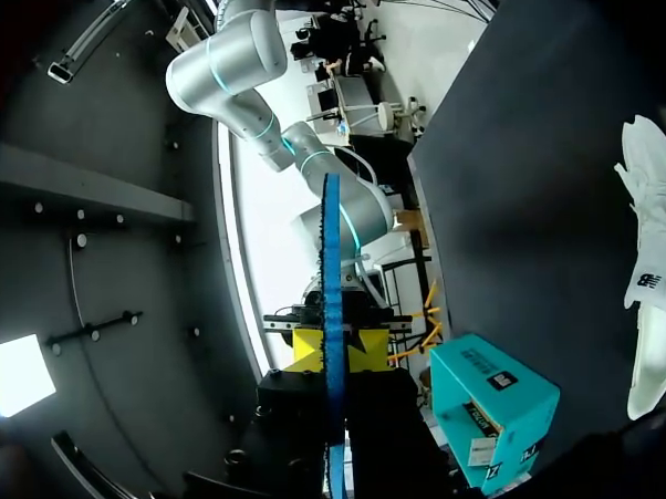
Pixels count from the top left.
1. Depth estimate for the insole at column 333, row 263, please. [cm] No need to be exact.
About 8 cm
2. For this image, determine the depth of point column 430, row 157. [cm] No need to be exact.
About 68 cm
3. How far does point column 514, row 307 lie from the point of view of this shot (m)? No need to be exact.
About 0.39 m
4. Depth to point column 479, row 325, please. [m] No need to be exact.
About 0.56 m
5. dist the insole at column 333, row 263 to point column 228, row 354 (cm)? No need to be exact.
About 354 cm
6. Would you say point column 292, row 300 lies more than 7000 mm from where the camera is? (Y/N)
N
